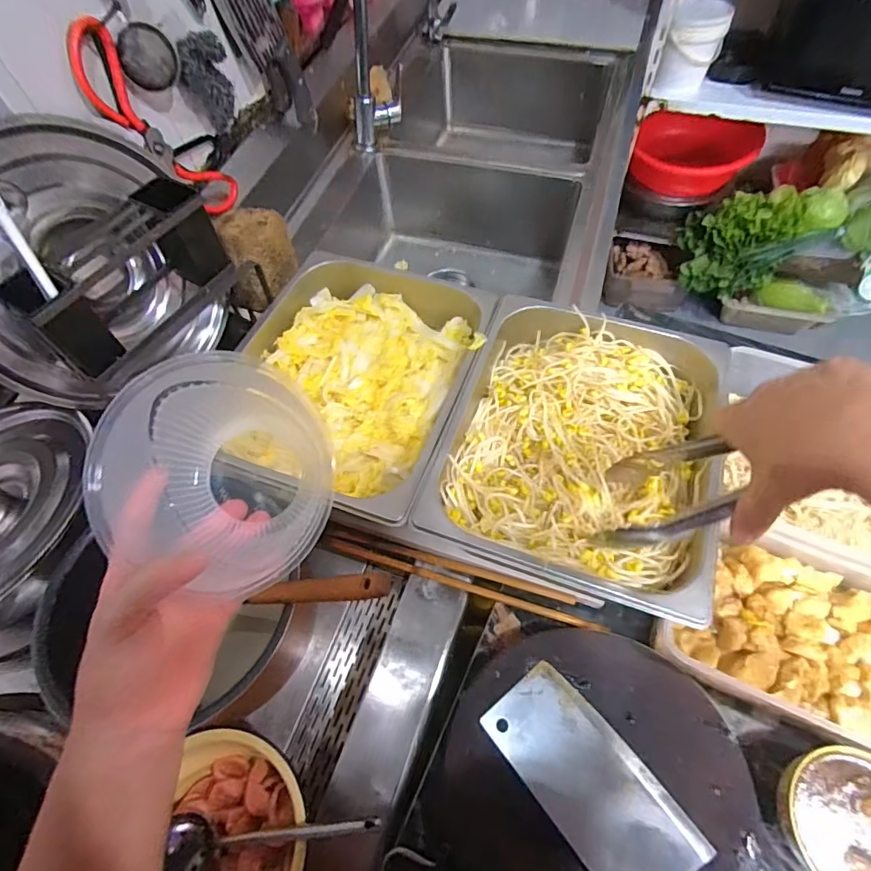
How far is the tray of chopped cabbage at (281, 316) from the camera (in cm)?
56.3
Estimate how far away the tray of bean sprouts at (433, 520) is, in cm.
52.2
